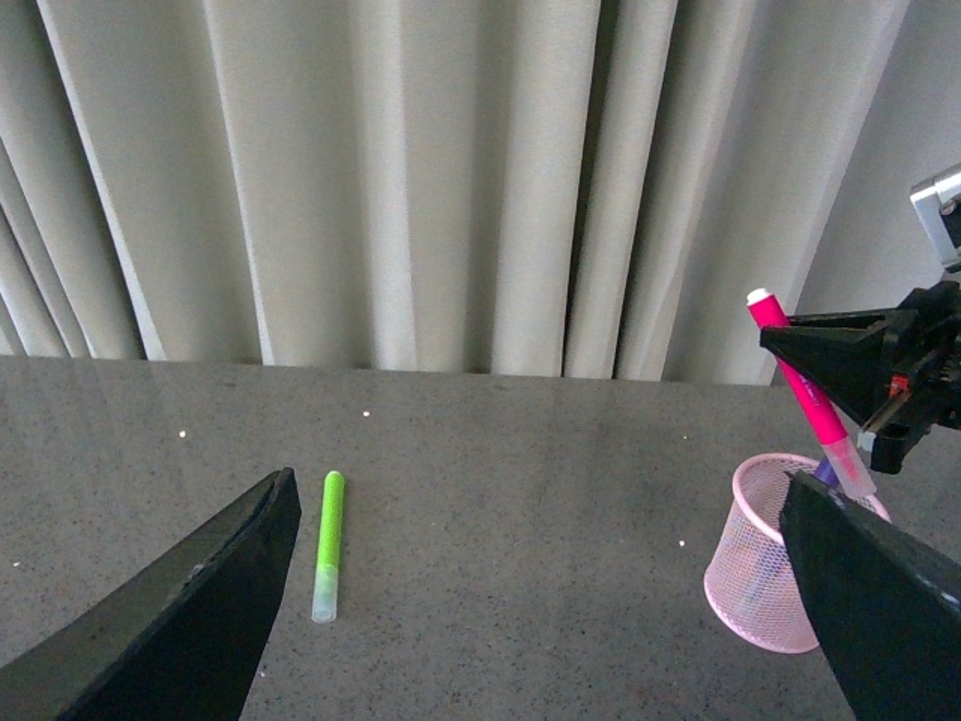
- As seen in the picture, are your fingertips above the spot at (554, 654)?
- Yes.
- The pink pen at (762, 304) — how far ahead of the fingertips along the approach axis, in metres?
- Around 0.205 m to go.
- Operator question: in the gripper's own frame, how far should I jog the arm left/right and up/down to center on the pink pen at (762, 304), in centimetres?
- Go 13.7 cm right and 5.5 cm down.
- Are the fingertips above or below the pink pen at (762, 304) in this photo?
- The fingertips appear below the pink pen at (762, 304) in the photo.
